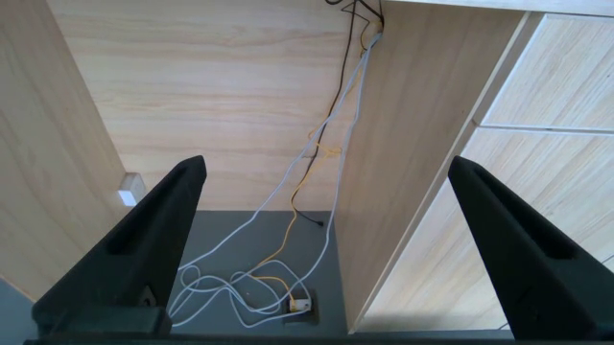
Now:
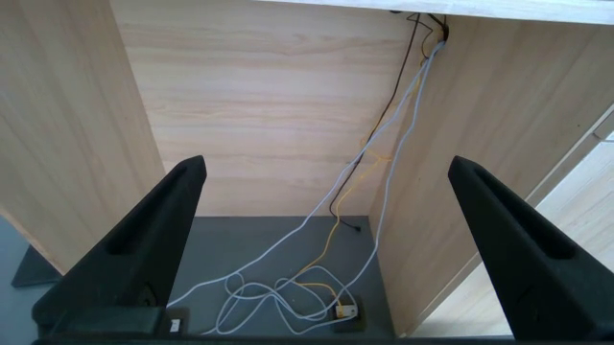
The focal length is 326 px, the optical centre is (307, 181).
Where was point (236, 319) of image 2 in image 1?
[188, 311]
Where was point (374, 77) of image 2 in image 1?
[319, 69]
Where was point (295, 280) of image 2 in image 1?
[251, 273]
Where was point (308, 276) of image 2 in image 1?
[265, 270]
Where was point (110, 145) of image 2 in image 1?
[43, 134]
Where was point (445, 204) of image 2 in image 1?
[380, 196]
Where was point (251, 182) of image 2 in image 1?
[210, 176]
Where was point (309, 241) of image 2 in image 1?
[269, 236]
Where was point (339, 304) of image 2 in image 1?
[291, 297]
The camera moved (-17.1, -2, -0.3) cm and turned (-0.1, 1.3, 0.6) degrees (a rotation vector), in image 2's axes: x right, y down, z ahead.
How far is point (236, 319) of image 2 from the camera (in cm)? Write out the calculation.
Match in image 1: (188, 311)
Lens distortion: small
Without the rotation = (188, 311) rotated by (0.1, -1.3, -0.6) degrees = (181, 313)
Parallax in x = 181 - 236 = -55 px
Pixels from centre = 181 - 307 = -126 px
Depth = (focal length · move right - pixels from centre · move ahead) / parallax = (326 · (-17.1) - (-126) · (-0.3)) / (-55) = (-5574.6 - 37.8) / (-55) = -5612.4 / (-55) = 102.0 cm
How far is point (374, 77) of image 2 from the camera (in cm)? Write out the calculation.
Match in image 1: (319, 69)
Lens distortion: small
Without the rotation = (319, 69) rotated by (0.1, -1.3, -0.6) degrees = (310, 68)
Parallax in x = 310 - 374 = -64 px
Pixels from centre = 310 - 307 = 3 px
Depth = (focal length · move right - pixels from centre · move ahead) / parallax = (326 · (-17.1) - 3 · (-0.3)) / (-64) = (-5574.6 - (-0.9)) / (-64) = -5573.7 / (-64) = 87.1 cm
